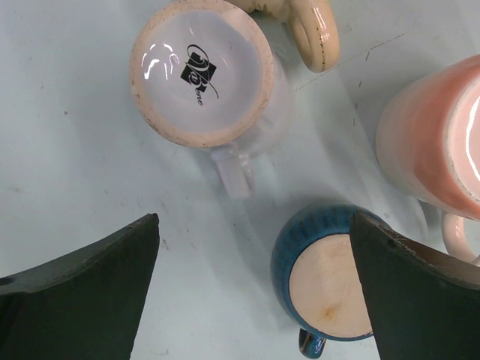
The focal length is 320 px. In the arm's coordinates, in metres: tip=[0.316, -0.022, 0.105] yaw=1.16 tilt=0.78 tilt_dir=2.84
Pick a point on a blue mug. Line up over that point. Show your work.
Blue mug: pixel (314, 270)
Going straight down, the gripper lands at: (270, 194)
Offset right in the image ~ 0.030 m
Offset up in the image ~ -0.035 m
Image right, in the arm's axes = (cos(yaw), sin(yaw)) = (cos(1.16), sin(1.16)) = (0.399, 0.917)
Image up, in the arm's axes = (-sin(yaw), cos(yaw)) = (-0.917, 0.399)
Move = offset right * image right + offset up * image up = 0.030 * (0.399, 0.917) + (-0.035) * (-0.917, 0.399) = (0.044, 0.014) m
New position = tip + move = (0.316, -0.022) + (0.044, 0.014) = (0.360, -0.008) m
Length of the move = sqrt(0.044**2 + 0.014**2) = 0.046 m
Lined up already (within 0.02 m)? 0.046 >= 0.02, so no
